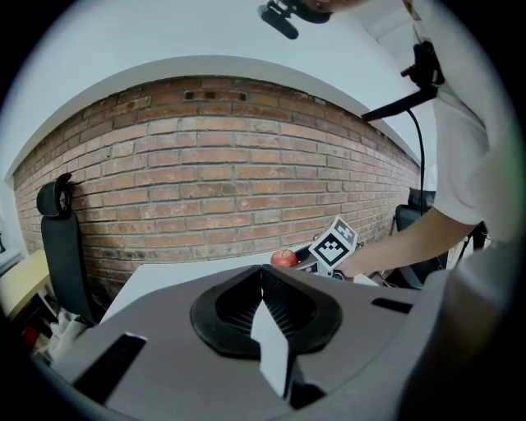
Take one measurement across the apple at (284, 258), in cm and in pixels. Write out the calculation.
Real span ≈ 7.3 cm
Edge pixels: (270, 258), (297, 258)
Apparent span = 297 - 270 = 27 px
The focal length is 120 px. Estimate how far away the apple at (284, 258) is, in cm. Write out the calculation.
Distance from the camera = focal length × real span / apparent span = 120 × 7.3 / 27 = 32.4 cm
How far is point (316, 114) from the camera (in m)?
0.460
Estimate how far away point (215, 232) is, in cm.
44.2
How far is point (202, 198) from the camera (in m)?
0.410
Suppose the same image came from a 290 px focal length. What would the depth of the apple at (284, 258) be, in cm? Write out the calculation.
Distance from the camera = focal length × real span / apparent span = 290 × 7.3 / 27 = 78.4 cm
